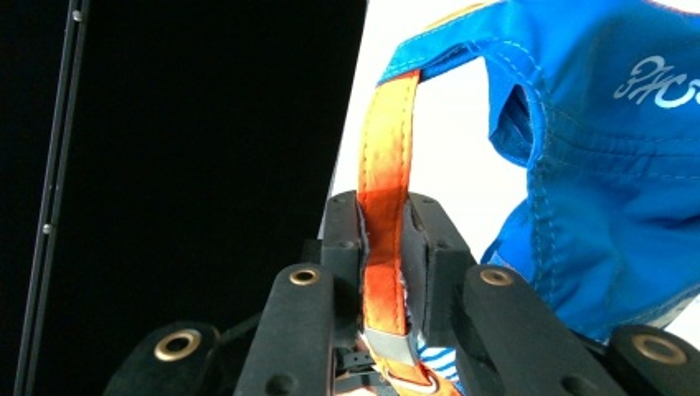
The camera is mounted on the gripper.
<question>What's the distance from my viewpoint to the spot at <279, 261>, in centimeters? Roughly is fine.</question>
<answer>Somewhere near 133 cm.</answer>
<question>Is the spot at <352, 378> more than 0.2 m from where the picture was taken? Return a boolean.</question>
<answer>true</answer>
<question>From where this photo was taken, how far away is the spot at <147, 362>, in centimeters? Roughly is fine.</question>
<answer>Close to 5 cm.</answer>
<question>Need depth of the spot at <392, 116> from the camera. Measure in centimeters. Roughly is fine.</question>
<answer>Estimated at 10 cm.</answer>
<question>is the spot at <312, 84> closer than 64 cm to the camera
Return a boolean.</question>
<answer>false</answer>
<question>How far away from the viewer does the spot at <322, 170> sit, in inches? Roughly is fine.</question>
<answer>About 53 in.</answer>
